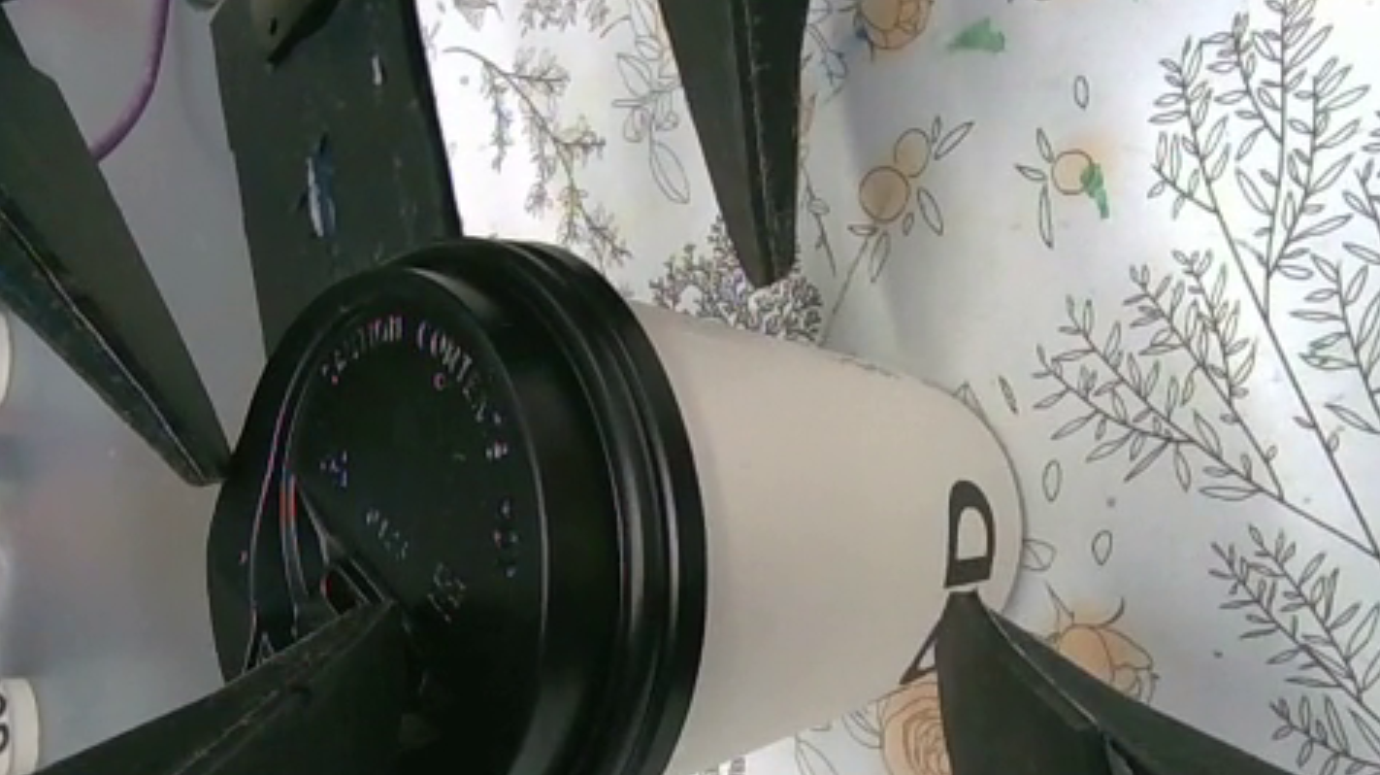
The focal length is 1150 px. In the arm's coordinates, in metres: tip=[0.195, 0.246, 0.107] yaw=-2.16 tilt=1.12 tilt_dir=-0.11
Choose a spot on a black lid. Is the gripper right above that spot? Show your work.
Black lid: pixel (490, 461)
Spot straight below the gripper: (671, 628)
Error right in the image ≈ -0.005 m
Error up in the image ≈ 0.021 m
Image right, in the arm's axes = (cos(yaw), sin(yaw)) = (cos(-2.16), sin(-2.16)) = (-0.556, -0.831)
Image up, in the arm's axes = (-sin(yaw), cos(yaw)) = (0.831, -0.556)
Move = error right * image right + error up * image up = -0.005 * (-0.556, -0.831) + 0.021 * (0.831, -0.556) = (0.020, -0.008) m
Goal = tip + move = (0.195, 0.246) + (0.020, -0.008) = (0.215, 0.238) m
Length of the move = sqrt(0.020^2 + (-0.008)^2) = 0.022 m
Lined up (within 0.02 m)? 0.022 >= 0.02, so no
